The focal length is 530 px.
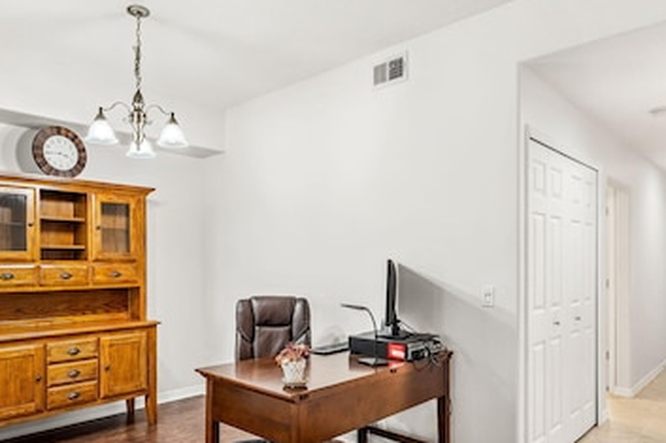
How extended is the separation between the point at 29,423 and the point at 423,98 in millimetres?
3685

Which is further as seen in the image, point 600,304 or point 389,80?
point 600,304

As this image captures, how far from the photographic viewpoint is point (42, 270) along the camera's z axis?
12.0 feet

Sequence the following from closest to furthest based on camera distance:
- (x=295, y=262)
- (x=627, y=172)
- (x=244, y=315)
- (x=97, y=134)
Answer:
(x=97, y=134), (x=244, y=315), (x=295, y=262), (x=627, y=172)

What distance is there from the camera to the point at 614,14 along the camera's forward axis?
9.19 feet

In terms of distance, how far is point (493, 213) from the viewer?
3.14m

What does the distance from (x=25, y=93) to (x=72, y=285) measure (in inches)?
55.1

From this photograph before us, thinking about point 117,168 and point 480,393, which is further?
point 117,168

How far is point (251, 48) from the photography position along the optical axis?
3.67m

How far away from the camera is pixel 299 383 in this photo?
234cm

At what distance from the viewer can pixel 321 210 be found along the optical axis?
408 centimetres

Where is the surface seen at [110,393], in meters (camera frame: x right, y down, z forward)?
(-1.68, 1.30, 3.80)

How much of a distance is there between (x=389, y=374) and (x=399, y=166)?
144cm

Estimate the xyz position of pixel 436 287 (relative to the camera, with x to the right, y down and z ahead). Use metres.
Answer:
(0.63, 0.42, 3.33)

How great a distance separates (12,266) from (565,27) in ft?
12.1

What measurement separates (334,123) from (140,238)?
1798mm

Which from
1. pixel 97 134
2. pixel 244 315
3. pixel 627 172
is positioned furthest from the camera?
pixel 627 172

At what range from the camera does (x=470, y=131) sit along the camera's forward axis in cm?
327

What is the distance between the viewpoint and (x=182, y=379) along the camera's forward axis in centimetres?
485

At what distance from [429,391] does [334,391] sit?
0.86 metres

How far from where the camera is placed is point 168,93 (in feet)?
14.7

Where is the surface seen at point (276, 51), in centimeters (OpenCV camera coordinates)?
(-40, -114, 374)
